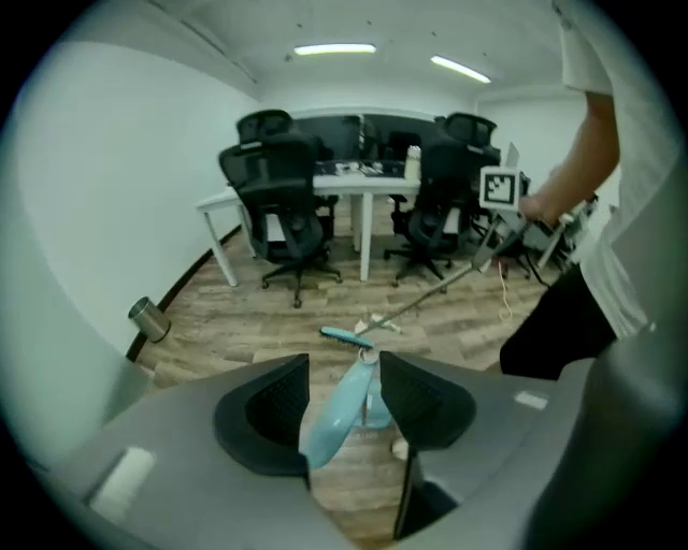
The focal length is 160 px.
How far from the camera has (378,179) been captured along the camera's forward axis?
0.921 meters

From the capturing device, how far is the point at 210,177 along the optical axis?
1607mm

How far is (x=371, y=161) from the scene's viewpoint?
3.519 ft

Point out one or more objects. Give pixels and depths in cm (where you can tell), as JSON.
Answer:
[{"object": "white desk", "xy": [345, 184], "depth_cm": 82.4}, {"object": "wall", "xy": [108, 215]}, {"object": "metal bin", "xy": [149, 318]}]

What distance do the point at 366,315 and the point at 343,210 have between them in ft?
7.734

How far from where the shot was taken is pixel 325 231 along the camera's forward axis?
3.516 ft

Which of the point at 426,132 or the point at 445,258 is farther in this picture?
the point at 445,258

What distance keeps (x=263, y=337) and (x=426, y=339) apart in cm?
97.9

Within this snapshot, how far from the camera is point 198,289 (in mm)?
1255

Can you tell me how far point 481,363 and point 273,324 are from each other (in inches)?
50.44

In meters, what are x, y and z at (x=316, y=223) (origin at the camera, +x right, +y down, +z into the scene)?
(-0.152, -0.285, 0.880)

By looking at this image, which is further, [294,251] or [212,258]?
[212,258]

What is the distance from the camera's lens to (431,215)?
90.0 cm

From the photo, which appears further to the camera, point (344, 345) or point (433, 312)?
point (433, 312)

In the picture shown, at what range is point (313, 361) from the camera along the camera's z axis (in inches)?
31.10

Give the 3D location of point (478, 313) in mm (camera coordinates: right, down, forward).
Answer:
(977, 282, 951)

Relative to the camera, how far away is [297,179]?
0.676 meters

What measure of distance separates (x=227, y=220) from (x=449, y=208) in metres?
2.857
